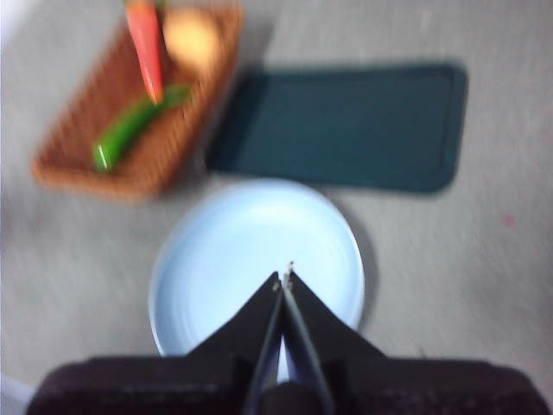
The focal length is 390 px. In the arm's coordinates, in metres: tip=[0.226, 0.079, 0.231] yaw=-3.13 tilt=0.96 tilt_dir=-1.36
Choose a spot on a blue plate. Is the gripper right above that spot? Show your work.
Blue plate: at (225, 251)
Spot straight below the gripper: (360, 391)
Error right in the picture ≈ -0.122 m
Error up in the picture ≈ 0.133 m
Picture right, in the arm's axes = (cos(yaw), sin(yaw)) = (cos(-3.13), sin(-3.13)) = (-1.000, -0.012)
Picture up, in the arm's axes = (-sin(yaw), cos(yaw)) = (0.012, -1.000)
Move = error right × picture right + error up × picture up = -0.122 × (-1.000, -0.012) + 0.133 × (0.012, -1.000) = (0.124, -0.132) m
Target = tip + move = (0.226, 0.079) + (0.124, -0.132) = (0.350, -0.053) m
Distance to move = √(0.124² + (-0.132)²) = 0.181 m
Lined up (within 0.02 m)? 0.181 ≥ 0.02, so no
